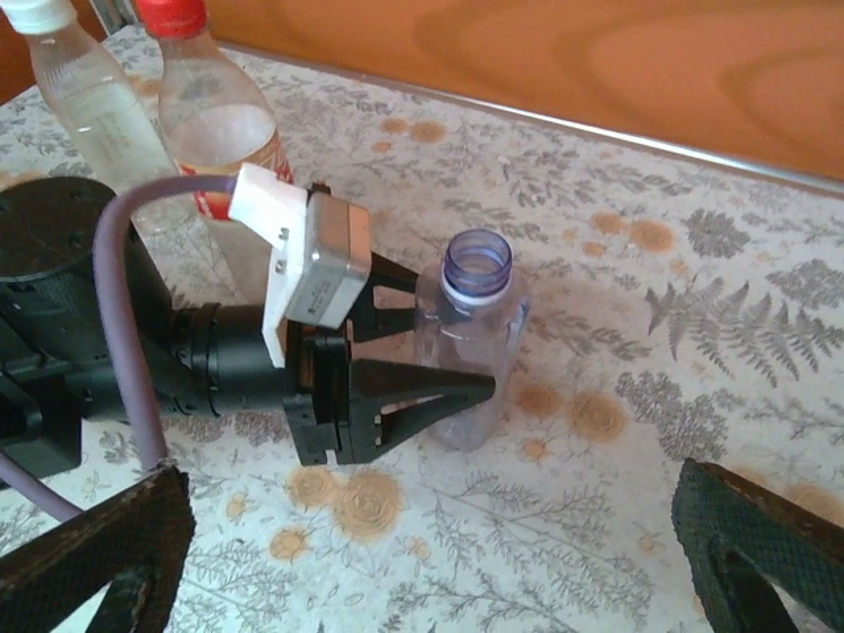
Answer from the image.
Operator: Turned upside down, would this picture show the labelled bottle at column 86, row 89 on the gripper's left?
A. yes
B. no
Robot: B
Operator: If this photo were rotated 360 degrees, which side would the labelled bottle at column 86, row 89 be on, left or right?
A. left
B. right
Robot: A
